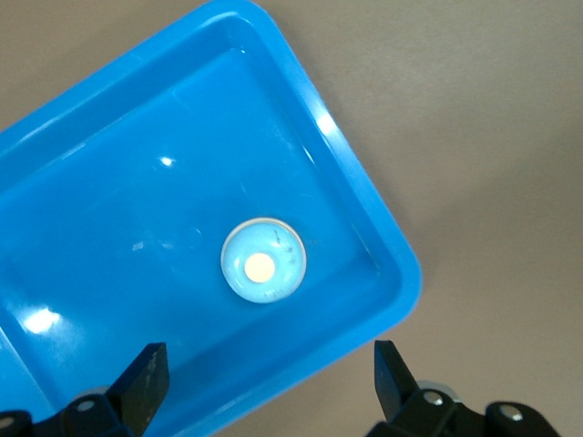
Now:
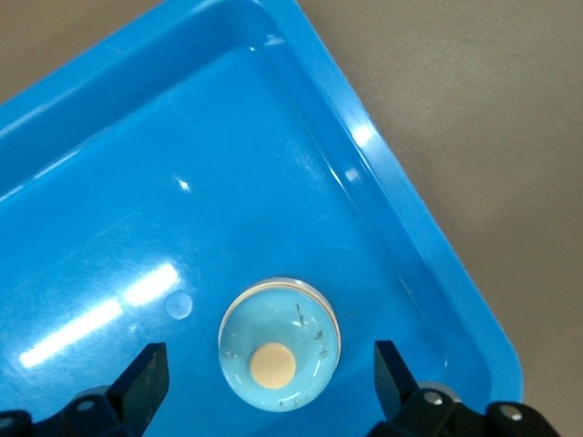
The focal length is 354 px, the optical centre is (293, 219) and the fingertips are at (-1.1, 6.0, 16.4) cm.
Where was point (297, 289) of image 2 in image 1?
[275, 223]
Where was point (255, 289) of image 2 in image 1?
[245, 224]
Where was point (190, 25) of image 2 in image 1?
[196, 38]
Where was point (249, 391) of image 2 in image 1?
[243, 287]
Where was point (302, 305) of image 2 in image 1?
[279, 231]
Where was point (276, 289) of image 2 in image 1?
[260, 223]
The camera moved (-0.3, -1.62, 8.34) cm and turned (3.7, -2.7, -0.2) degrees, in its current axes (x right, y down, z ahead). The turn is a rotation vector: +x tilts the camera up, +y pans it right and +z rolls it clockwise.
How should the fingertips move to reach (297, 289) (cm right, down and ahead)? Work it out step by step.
In image 1: (275, 223)
Lens distortion: small
Corrected for the turn = (275, 223) rotated by (-3.7, 2.7, 0.2) degrees = (292, 246)
Shift in y = 246 - 289 = -43 px
Pixels from centre = 246 - 219 = 27 px
Depth = (focal length * move down - pixels from centre * move ahead) / shift = (354 * (-1.62) - 27 * 8.34) / (-43) = (-573.48 - 225.18) / (-43) = -798.66 / (-43) = 18.6 cm
Right of the camera = (x - centre x) * depth / focal length = (297 - 293) * 18.6 / 354 = 0.2 cm
Down from the camera = (y - centre y) * depth / focal length = (289 - 219) * 18.6 / 354 = 3.7 cm
From the fingertips = (right, down, depth) - fingertips = (0.2, 3.7, 18.6) - (-1.1, 6.0, 16.4) = (1.3, -2.3, 2.2) cm
If I closed now, would that point be between the fingertips? no
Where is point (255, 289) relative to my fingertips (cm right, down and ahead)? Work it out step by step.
In image 1: (245, 224)
Lens distortion: small
Corrected for the turn = (245, 224) rotated by (-3.7, 2.7, 0.2) degrees = (262, 247)
Shift in y = 247 - 289 = -42 px
Pixels from centre = 247 - 219 = 28 px
Depth = (focal length * move down - pixels from centre * move ahead) / shift = (354 * (-1.62) - 28 * 8.34) / (-42) = (-573.48 - 233.52) / (-42) = -807 / (-42) = 19.2 cm
Right of the camera = (x - centre x) * depth / focal length = (255 - 293) * 19.2 / 354 = -2.1 cm
Down from the camera = (y - centre y) * depth / focal length = (289 - 219) * 19.2 / 354 = 3.8 cm
From the fingertips = (right, down, depth) - fingertips = (-2.1, 3.8, 19.2) - (-1.1, 6.0, 16.4) = (-1.0, -2.2, 2.8) cm
If I closed now, would that point be between the fingertips? no
